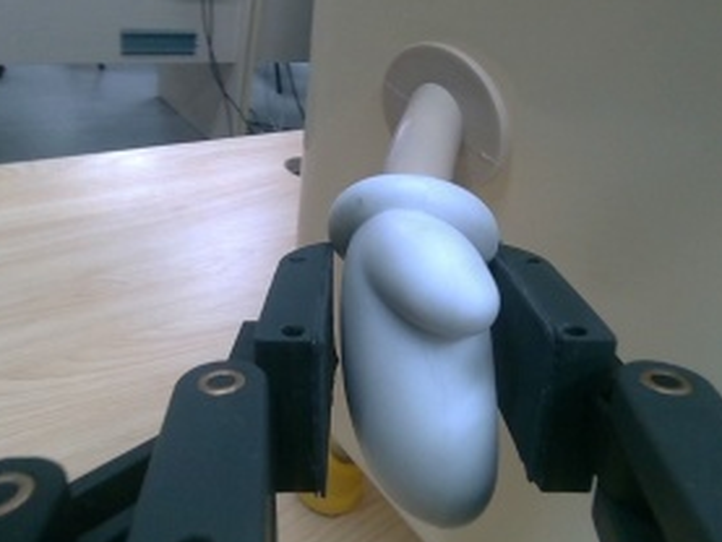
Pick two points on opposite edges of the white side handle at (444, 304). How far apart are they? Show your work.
Real size ≈ 2.3 cm
Edges: (342, 308), (499, 302)
Size in the image = √((499 - 342)² + (308 - 302)²) = 157 px
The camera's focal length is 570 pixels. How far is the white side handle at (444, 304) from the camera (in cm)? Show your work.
Distance from the camera = focal length · real size / size in the image = 570 · 2.3 / 157 = 8.4 cm
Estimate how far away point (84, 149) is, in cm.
173.4
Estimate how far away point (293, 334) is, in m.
0.076
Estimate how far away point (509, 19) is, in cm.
12.8
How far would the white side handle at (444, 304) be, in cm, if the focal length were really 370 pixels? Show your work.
Distance from the camera = focal length · real size / size in the image = 370 · 2.3 / 157 = 5.4 cm
